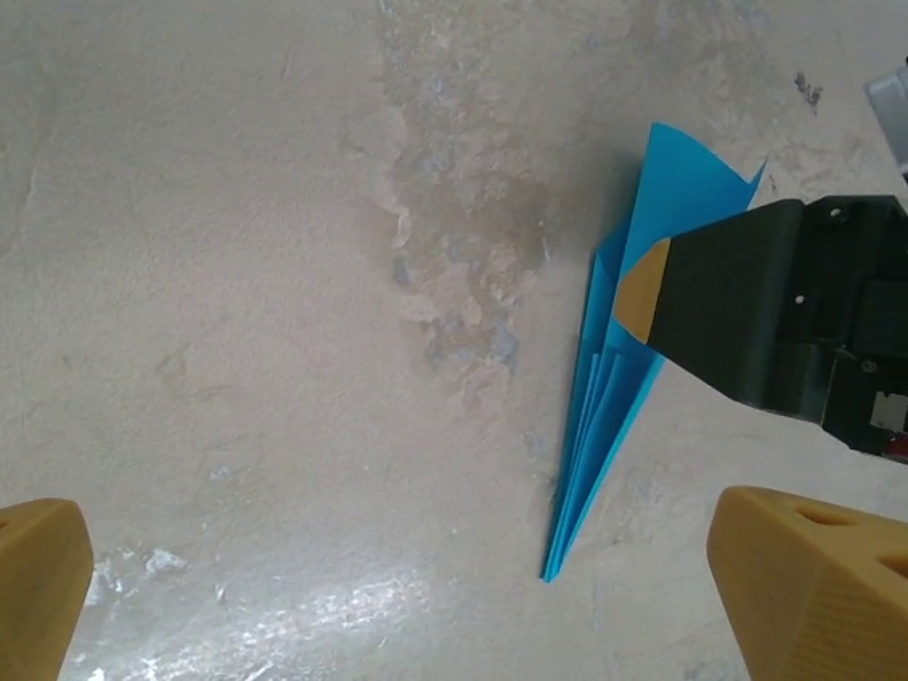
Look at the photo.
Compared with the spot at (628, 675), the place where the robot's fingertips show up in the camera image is higher.
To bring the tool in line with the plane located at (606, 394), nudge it right.
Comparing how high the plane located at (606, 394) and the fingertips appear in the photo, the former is higher.
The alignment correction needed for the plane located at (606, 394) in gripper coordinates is 0.090 m to the right and 0.082 m down.
